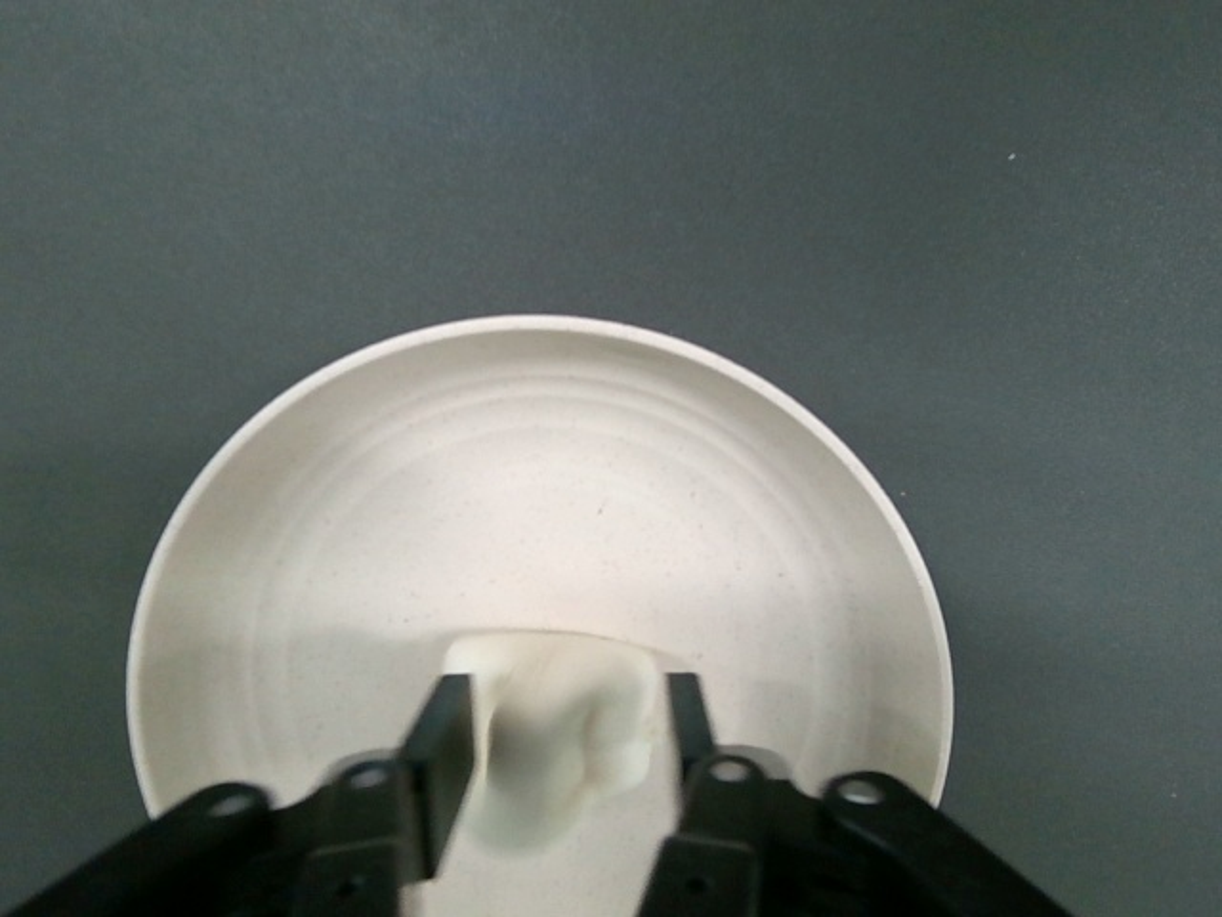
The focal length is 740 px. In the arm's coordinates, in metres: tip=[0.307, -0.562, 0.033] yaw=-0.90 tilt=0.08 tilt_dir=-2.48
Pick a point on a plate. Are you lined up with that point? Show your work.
Plate: pixel (289, 554)
Going straight down, the gripper lands at: (574, 716)
Error right in the image ≈ -0.072 m
Error up in the image ≈ 0.037 m
Image right, in the arm's axes = (cos(yaw), sin(yaw)) = (cos(-0.90), sin(-0.90)) = (0.622, -0.783)
Image up, in the arm's axes = (-sin(yaw), cos(yaw)) = (0.783, 0.622)
Move = error right × image right + error up × image up = -0.072 × (0.622, -0.783) + 0.037 × (0.783, 0.622) = (-0.016, 0.079) m
New position = tip + move = (0.307, -0.562) + (-0.016, 0.079) = (0.291, -0.483) m
Distance to move = √((-0.016)² + 0.079²) = 0.081 m
Lined up (within 0.02 m)? 0.081 ≥ 0.02, so no
